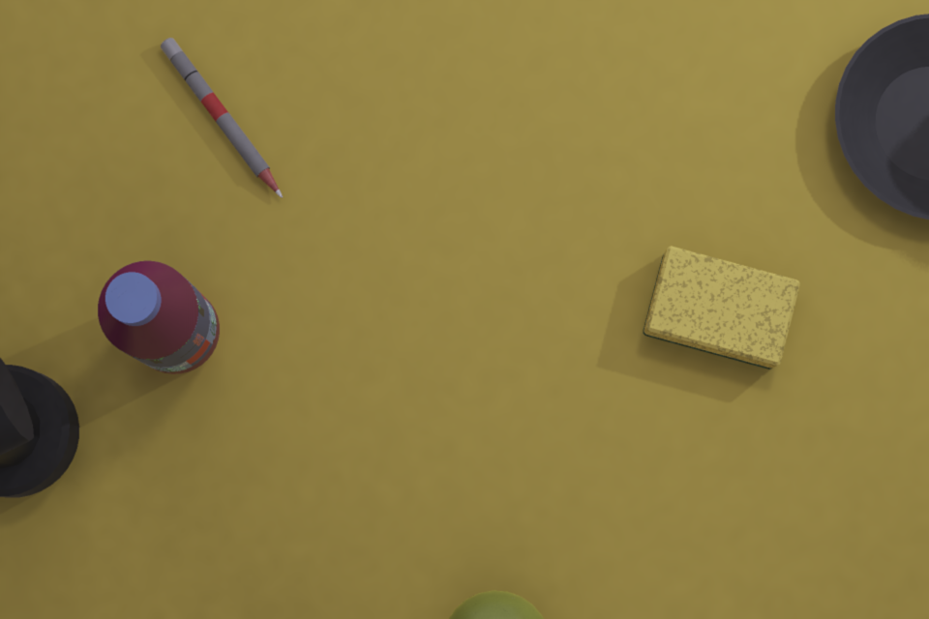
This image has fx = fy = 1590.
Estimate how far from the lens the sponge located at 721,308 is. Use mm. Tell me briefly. Depth: 1042 mm.
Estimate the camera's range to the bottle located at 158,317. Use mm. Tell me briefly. 944 mm from the camera.
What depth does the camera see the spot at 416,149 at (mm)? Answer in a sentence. I'd estimate 1086 mm.
